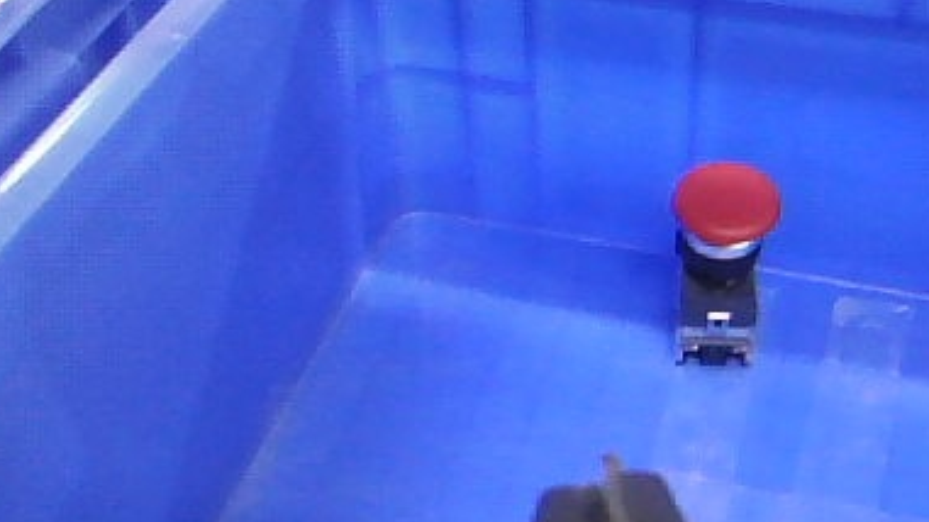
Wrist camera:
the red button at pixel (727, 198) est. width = 3.8 centimeters.
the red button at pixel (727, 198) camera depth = 42.4 centimeters.
